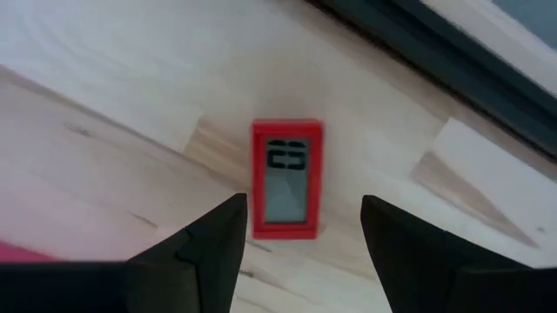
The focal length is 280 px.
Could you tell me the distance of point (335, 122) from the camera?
0.155m

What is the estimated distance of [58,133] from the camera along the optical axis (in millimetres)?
147

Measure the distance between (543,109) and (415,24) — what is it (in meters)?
0.085

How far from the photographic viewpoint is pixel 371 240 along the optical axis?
3.83 inches

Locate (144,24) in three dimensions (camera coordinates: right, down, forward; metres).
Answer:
(-0.065, -0.064, 0.136)

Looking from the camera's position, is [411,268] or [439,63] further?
[439,63]

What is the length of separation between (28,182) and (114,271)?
0.164 m

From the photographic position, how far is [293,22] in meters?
0.140

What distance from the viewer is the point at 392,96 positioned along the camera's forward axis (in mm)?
153

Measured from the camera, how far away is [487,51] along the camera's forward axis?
0.135m

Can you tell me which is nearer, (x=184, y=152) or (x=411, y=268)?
(x=411, y=268)

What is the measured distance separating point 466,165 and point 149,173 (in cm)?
18.2

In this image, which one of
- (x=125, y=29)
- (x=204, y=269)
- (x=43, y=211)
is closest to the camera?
(x=204, y=269)

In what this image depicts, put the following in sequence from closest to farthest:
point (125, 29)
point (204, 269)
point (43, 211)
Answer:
point (204, 269)
point (125, 29)
point (43, 211)

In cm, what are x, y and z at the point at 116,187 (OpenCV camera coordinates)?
(-9.0, 1.6, 15.6)

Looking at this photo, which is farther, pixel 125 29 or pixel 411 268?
pixel 125 29

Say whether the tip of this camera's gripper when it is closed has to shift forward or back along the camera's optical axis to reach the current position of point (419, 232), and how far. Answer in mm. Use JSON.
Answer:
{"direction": "back", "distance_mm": 35}

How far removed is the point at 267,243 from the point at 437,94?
0.129m

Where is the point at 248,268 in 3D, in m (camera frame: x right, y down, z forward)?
(-0.019, 0.068, 0.175)

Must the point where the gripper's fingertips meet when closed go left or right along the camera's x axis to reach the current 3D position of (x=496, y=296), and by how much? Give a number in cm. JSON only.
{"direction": "right", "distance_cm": 2.7}

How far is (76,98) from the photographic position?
0.143 meters

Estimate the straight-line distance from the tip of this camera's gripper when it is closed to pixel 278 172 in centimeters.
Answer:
3.9

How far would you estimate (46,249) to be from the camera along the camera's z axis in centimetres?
16.3

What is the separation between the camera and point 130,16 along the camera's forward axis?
0.135 m

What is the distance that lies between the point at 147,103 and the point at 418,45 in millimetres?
137

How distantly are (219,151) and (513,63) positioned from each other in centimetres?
16.6

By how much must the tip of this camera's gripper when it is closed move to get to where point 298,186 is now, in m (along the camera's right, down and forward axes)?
(0.000, -0.004, 0.039)
